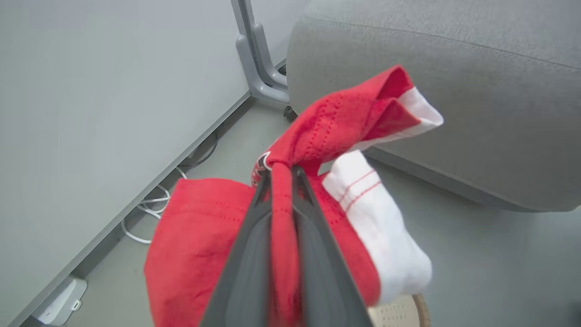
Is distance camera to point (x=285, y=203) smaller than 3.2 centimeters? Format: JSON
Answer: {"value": false}
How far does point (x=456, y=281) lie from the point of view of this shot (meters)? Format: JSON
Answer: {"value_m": 0.394}
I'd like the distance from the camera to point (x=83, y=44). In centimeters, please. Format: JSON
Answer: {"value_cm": 34.0}
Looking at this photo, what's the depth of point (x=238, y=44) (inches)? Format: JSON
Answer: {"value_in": 23.9}
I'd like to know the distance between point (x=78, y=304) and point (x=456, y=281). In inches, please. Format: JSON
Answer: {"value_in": 30.2}
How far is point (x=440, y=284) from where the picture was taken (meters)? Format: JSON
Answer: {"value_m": 0.395}
